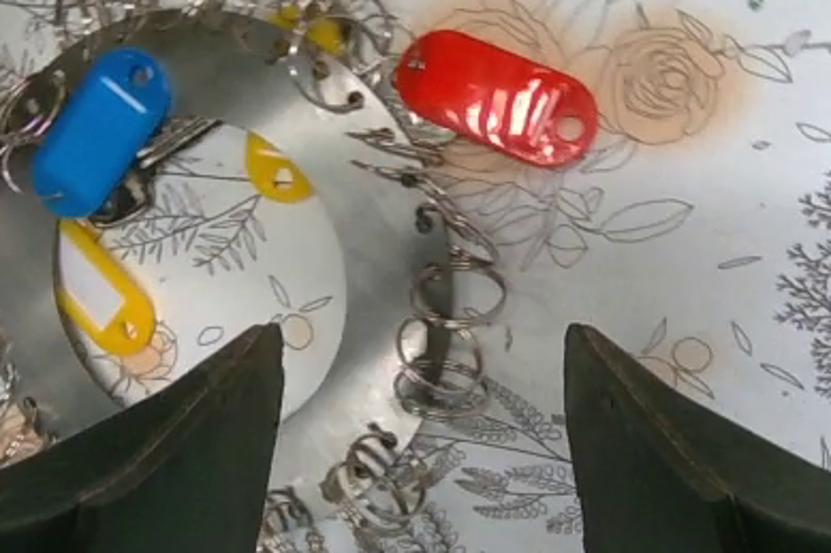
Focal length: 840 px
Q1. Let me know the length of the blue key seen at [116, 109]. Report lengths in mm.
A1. 47 millimeters

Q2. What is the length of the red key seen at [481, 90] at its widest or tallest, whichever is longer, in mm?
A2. 48 millimeters

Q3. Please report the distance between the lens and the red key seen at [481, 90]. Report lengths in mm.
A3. 190 millimeters

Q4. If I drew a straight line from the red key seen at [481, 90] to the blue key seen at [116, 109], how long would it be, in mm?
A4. 94 millimeters

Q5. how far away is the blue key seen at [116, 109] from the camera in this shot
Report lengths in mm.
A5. 213 millimeters

